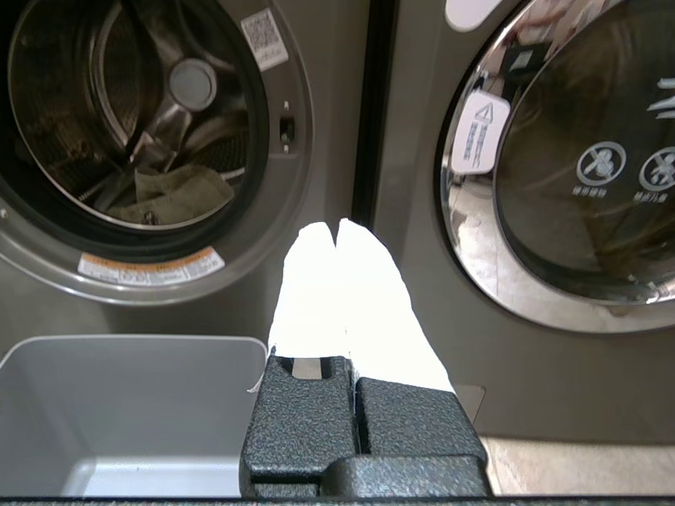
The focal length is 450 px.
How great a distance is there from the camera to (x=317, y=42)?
559mm

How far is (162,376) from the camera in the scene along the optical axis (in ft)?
2.33

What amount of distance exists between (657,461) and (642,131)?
27.24 inches

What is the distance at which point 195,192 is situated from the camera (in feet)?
2.70

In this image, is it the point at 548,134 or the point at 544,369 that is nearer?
the point at 548,134

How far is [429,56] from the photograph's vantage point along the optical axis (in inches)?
21.65

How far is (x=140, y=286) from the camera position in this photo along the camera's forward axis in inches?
29.73

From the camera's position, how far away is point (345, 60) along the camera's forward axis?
58.0 cm

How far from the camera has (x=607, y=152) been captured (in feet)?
2.00

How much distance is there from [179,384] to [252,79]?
486mm

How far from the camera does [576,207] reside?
0.65 metres

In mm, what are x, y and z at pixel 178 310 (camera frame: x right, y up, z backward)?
(-271, -99, -757)

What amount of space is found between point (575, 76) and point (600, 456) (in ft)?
2.42

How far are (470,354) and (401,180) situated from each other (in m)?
0.34

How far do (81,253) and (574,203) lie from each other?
0.76m

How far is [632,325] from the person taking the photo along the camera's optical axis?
74.0 centimetres

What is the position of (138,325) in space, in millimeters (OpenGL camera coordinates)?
(-348, -126, -769)

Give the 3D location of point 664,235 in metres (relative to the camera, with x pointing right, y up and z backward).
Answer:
(0.460, 0.024, -0.680)

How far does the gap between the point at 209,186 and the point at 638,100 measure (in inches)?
25.89

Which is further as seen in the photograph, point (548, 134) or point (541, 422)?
point (541, 422)

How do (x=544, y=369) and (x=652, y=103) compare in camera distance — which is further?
(x=544, y=369)
